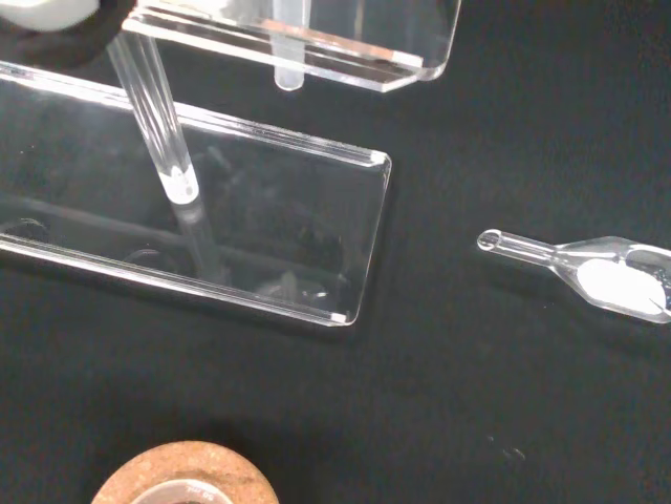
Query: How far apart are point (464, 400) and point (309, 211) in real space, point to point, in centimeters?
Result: 11.9 centimetres.
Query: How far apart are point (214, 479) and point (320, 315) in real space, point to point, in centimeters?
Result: 9.0 centimetres.
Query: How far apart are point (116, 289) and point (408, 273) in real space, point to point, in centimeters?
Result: 14.1 centimetres.
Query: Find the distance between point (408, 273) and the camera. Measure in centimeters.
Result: 32.0 centimetres.
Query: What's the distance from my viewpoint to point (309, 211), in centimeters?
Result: 32.7 centimetres.
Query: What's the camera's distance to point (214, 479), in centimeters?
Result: 25.2 centimetres.
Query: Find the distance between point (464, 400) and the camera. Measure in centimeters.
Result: 30.0 centimetres.
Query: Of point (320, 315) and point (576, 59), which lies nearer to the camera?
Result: Point (320, 315).
